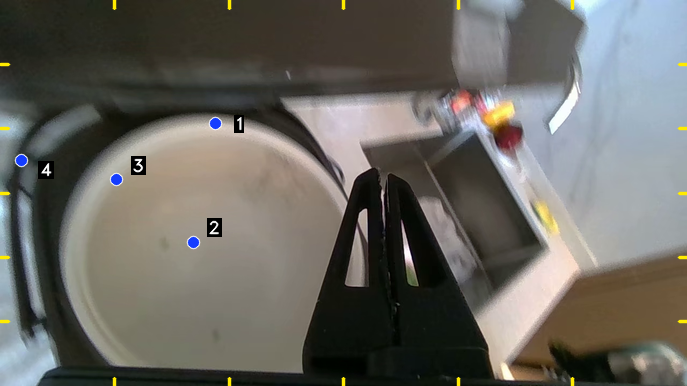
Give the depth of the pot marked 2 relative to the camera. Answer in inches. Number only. 16.8
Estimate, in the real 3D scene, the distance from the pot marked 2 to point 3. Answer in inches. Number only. 5.8
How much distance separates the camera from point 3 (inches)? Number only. 11.7
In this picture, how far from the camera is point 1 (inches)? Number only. 13.6
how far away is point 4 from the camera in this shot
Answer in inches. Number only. 11.7
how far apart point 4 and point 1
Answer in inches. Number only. 6.5
